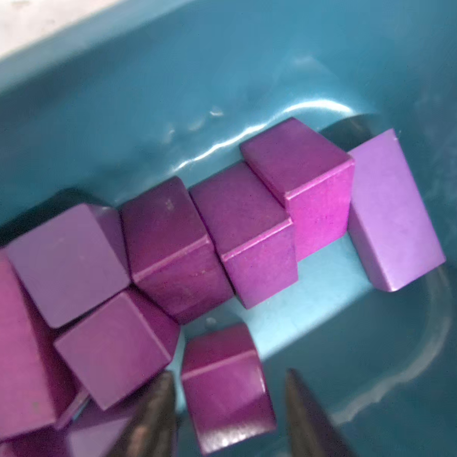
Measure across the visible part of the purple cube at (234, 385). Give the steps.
Actual span ~ 2.8 cm
Endpoints: (187, 400), (264, 376)
Span in the image = sqrt((264 - 187)**2 + (400 - 376)**2) = 81 px
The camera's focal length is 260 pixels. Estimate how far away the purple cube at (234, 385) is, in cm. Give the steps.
Distance = focal length * actual span / span in the image = 260 * 2.8 / 81 = 9.0 cm
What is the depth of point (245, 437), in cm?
9.1
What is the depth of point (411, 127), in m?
0.10
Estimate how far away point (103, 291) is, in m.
0.08
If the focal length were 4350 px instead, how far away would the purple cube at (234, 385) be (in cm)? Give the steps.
Distance = focal length * actual span / span in the image = 4350 * 2.8 / 81 = 150.4 cm
